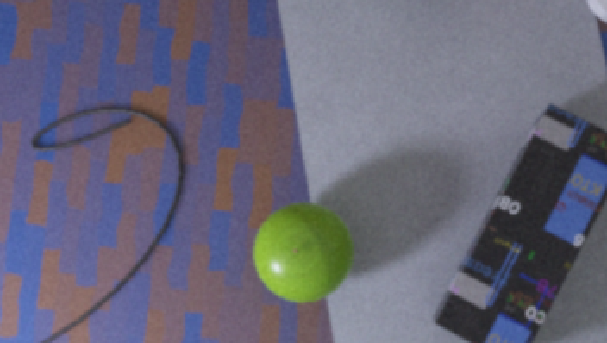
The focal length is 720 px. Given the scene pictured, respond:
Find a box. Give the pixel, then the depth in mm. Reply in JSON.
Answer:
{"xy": [531, 235], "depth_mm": 538}

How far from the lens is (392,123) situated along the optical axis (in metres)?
0.64

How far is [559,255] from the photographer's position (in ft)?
1.75

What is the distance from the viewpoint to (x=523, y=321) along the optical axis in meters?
0.53

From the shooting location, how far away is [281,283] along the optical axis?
22.25 inches
